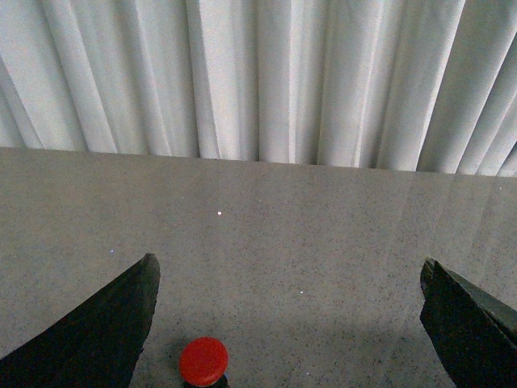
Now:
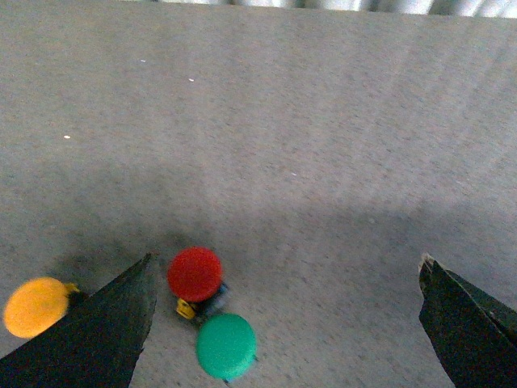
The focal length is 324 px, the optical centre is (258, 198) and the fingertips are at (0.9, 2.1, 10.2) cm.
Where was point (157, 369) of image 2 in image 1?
out of view
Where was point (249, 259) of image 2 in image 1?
[255, 368]
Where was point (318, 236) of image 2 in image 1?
[323, 350]
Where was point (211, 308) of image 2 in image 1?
out of view
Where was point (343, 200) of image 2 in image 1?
[347, 318]
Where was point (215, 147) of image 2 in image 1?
[233, 266]
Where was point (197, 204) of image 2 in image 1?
[212, 313]
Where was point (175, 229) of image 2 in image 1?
[189, 335]
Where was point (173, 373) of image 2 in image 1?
out of view
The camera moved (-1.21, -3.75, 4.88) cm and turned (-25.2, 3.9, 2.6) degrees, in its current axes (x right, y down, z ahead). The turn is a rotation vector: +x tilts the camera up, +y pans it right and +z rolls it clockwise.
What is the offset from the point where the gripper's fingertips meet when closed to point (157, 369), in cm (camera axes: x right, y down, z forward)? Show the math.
Same point in image 1: out of view, so can't triangulate
Depth by eye ≈ 22.4 cm
Right of the camera = (x − centre x) × depth ÷ focal length = (157 − 258) × 22.4 ÷ 324 = -7.0 cm
Down from the camera = (y − centre y) × depth ÷ focal length = (369 − 198) × 22.4 ÷ 324 = 11.8 cm
Offset = (right, down, depth) − fingertips = (-7.0, 11.8, 22.4) − (0.9, 2.1, 10.2) = (-7.9, 9.7, 12.2) cm
Would closing now pinch that exact spot? no
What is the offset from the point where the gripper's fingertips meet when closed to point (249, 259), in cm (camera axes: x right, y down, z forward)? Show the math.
Same point in image 1: (255, 368)
Lens distortion: small
With the camera's turn undone = (255, 368) rotated by (25.2, -3.9, -2.6) degrees = (238, 213)
Parallax in y = 213 − 259 = -46 px
Pixels from centre = 213 − 198 = 15 px
Depth = (focal length × move down − pixels from centre × move ahead) ÷ parallax = (324 × (-3.75) − 15 × 4.88) ÷ (-46) = (-1215 − 73.2) ÷ (-46) = -1288.2 ÷ (-46) = 28.0 cm
Right of the camera = (x − centre x) × depth ÷ focal length = (249 − 258) × 28.0 ÷ 324 = -0.8 cm
Down from the camera = (y − centre y) × depth ÷ focal length = (259 − 198) × 28.0 ÷ 324 = 5.3 cm
Offset = (right, down, depth) − fingertips = (-0.8, 5.3, 28.0) − (0.9, 2.1, 10.2) = (-1.7, 3.2, 17.8) cm
Would closing now pinch that exact spot? no
